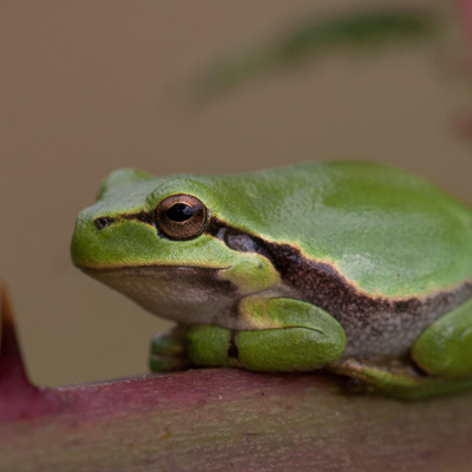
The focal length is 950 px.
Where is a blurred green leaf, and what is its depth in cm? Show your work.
Location: (319, 43)
Edges: (201, 76), (432, 14)
Apparent size = sqrt((432 - 201)^2 + (76 - 14)^2) = 239 px
Actual size ≈ 2.8 cm
Depth = focal length * actual size / apparent size = 950 * 2.8 / 239 = 11.1 cm
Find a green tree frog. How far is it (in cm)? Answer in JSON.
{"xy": [319, 275], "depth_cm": 8.1}
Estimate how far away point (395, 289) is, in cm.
8.1
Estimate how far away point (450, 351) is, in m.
0.079
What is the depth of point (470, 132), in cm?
11.0
